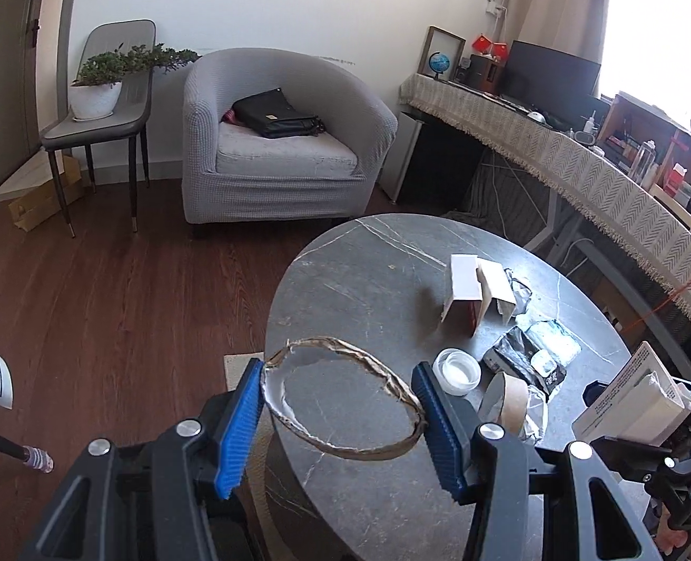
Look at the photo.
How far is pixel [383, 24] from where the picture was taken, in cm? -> 121.1 centimeters
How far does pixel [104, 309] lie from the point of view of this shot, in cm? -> 76.1 centimeters
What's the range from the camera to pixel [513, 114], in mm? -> 955 millimeters
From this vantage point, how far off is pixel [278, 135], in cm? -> 104.0 centimeters
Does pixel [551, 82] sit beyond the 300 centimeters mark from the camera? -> No
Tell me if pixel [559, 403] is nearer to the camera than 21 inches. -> Yes
